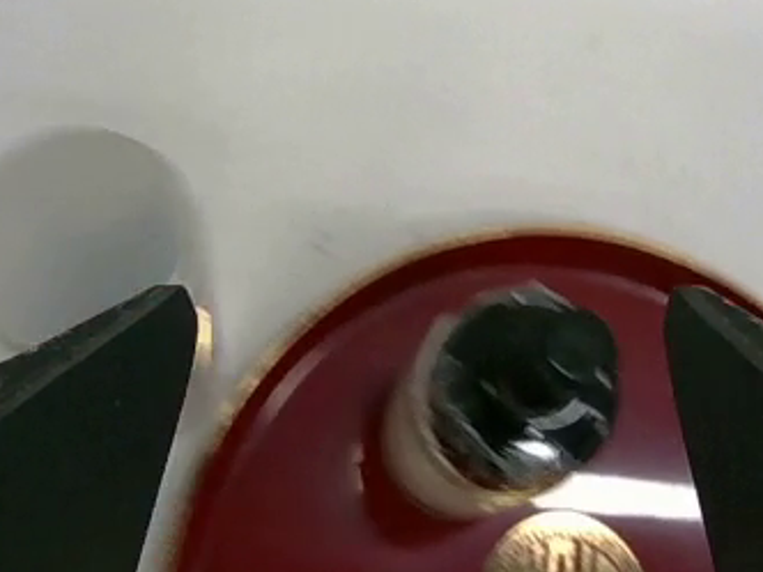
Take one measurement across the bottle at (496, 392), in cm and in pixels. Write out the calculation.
True size ≈ 5.9 cm
Opposite edges: (456, 312), (545, 491)
Size in the image = √((545 - 456)² + (491 - 312)²) = 200 px
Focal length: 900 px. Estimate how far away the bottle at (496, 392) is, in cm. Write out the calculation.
Distance = focal length × true size / size in the image = 900 × 5.9 / 200 = 26.6 cm
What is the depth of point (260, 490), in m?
0.342
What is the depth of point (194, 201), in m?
0.384
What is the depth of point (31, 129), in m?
0.381
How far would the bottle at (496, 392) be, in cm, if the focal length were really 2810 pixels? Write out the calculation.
Distance = focal length × true size / size in the image = 2810 × 5.9 / 200 = 82.9 cm
